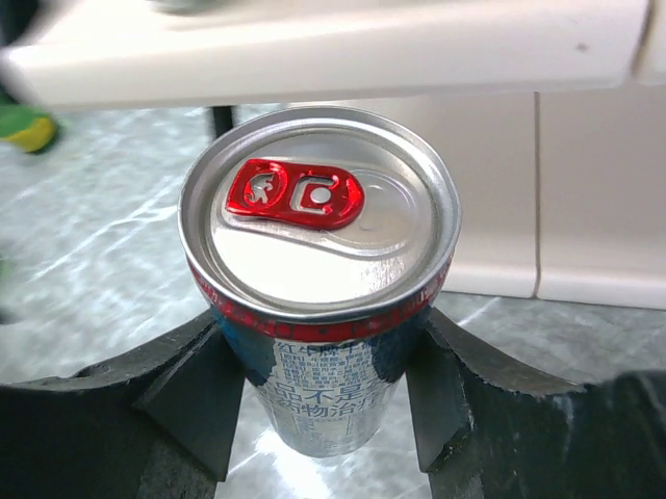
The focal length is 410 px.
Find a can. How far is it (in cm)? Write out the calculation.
Position in the image: (319, 212)
Endpoints: (222, 327), (459, 203)
Apparent size = √((459 − 222)² + (327 − 203)²) = 267 px
True size ≈ 5.4 cm
Depth = focal length × true size / apparent size = 410 × 5.4 / 267 = 8.3 cm
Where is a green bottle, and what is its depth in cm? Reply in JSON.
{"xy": [26, 127], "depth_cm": 49.1}
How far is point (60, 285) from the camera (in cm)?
42.1
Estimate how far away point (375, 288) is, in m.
0.074
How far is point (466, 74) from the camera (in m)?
0.124
